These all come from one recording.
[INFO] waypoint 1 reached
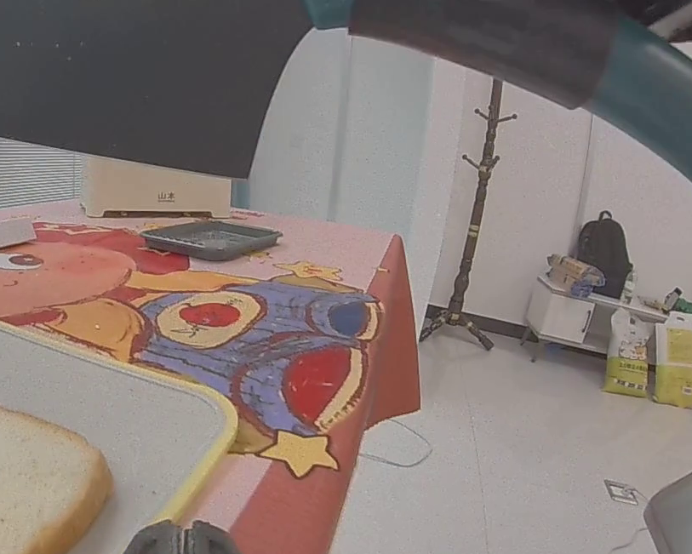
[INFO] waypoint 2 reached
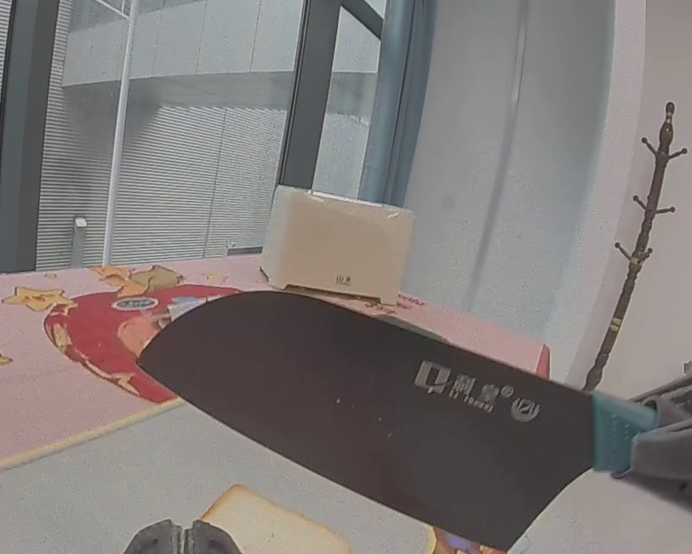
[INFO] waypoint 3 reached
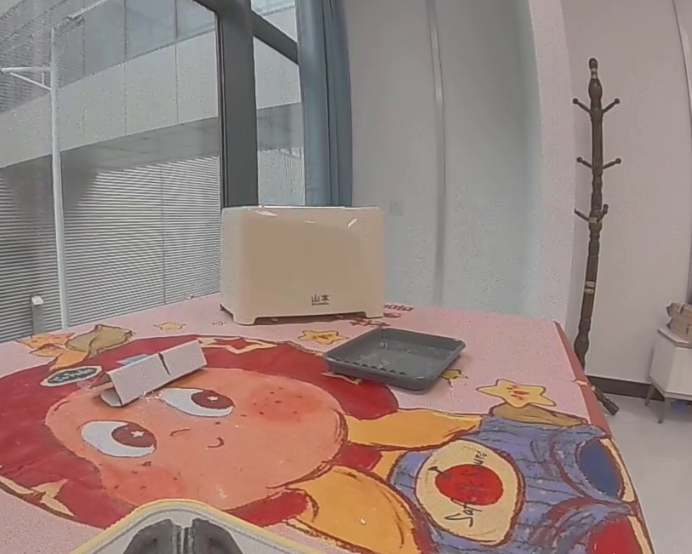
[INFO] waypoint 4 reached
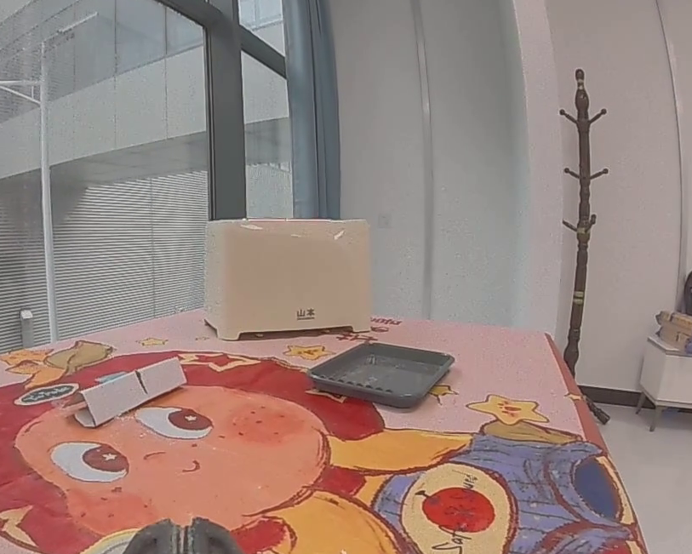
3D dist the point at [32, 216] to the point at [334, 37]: 250.7 cm
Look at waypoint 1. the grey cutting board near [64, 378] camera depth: 15.4 cm
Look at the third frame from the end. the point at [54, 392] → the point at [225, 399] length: 18.8 cm
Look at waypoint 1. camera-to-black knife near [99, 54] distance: 10.2 cm
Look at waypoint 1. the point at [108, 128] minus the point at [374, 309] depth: -23.2 cm
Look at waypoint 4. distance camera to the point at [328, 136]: 281.4 cm
